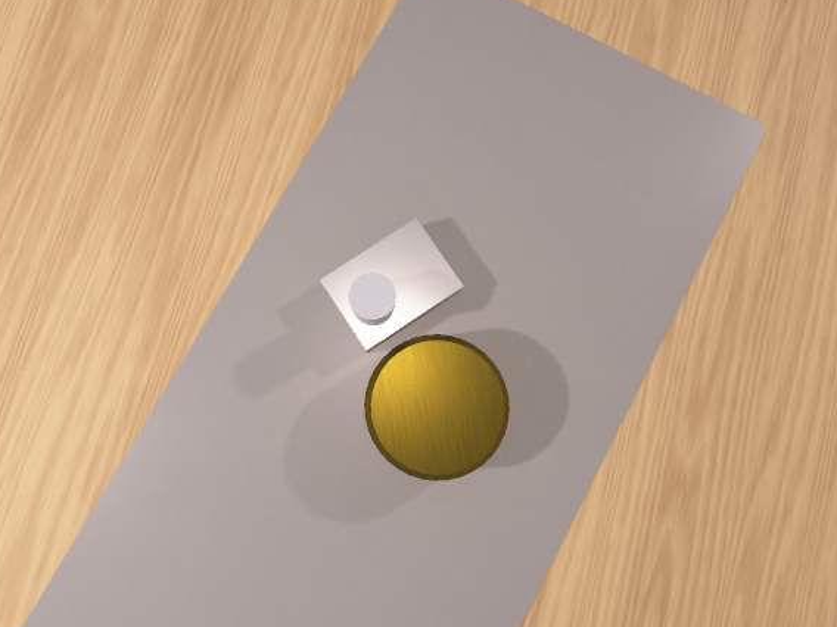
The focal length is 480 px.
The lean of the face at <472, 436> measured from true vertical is 90°.
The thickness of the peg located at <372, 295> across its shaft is 27 mm.
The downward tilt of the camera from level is 80°.
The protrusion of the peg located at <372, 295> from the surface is 29 mm.
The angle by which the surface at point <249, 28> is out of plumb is 90°.
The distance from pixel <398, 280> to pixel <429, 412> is 84 mm.
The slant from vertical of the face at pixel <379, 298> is 90°.
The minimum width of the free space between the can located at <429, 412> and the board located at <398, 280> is 8 mm.
